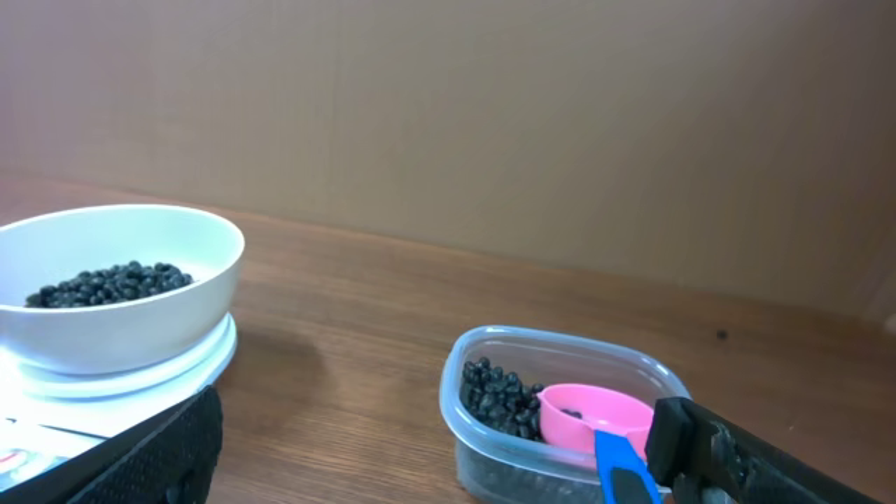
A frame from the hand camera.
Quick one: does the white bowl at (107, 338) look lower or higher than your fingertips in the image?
higher
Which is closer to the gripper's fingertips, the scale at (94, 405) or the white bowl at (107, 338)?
white bowl
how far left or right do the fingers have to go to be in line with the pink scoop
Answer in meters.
right 0.121
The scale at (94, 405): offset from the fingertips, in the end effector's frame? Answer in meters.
left 0.222; down 0.137; forward 0.145
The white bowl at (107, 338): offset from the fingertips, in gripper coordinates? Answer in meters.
left 0.198; down 0.085; forward 0.145
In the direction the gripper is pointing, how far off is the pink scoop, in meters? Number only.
0.169
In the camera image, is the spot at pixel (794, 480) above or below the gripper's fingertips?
below
